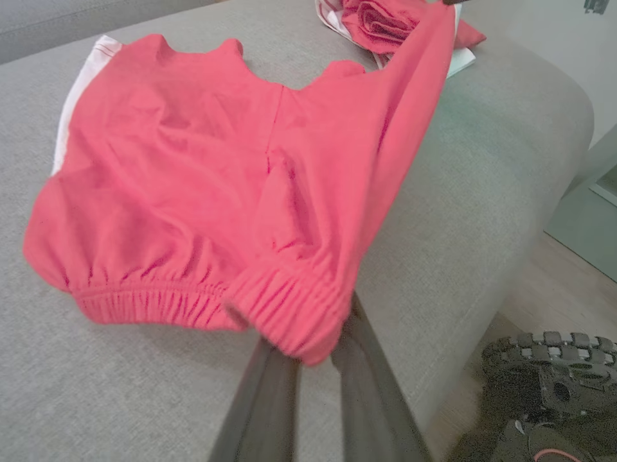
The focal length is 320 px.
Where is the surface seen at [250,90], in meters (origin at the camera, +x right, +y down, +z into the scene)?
(-0.048, -0.117, 0.267)

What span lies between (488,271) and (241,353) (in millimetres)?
211

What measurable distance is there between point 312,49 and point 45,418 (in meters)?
0.39

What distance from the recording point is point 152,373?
16.6cm

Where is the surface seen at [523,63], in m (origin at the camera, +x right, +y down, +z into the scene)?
(0.322, -0.251, 0.461)

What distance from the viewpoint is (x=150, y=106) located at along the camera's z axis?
0.23 m

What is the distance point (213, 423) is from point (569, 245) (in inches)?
35.31

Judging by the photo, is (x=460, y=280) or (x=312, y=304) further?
(x=460, y=280)

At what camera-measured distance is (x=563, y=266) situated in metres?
0.71

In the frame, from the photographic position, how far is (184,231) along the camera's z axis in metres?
0.16

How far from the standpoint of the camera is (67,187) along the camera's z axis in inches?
7.05

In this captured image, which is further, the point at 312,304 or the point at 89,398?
the point at 89,398

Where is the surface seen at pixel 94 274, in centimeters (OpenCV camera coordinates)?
(-10.0, 2.1, 14.6)

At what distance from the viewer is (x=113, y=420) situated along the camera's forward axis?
0.500 ft

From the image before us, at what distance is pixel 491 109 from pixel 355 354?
0.40 meters

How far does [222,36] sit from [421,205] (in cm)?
29.0

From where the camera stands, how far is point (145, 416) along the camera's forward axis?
0.16 m

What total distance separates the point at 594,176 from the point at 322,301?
0.85 m

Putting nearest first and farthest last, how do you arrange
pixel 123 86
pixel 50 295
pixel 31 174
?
1. pixel 50 295
2. pixel 31 174
3. pixel 123 86

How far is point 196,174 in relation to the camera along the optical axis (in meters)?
0.19

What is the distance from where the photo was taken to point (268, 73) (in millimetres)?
320

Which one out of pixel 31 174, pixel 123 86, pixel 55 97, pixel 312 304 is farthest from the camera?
pixel 55 97

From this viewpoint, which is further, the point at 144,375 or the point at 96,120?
the point at 96,120
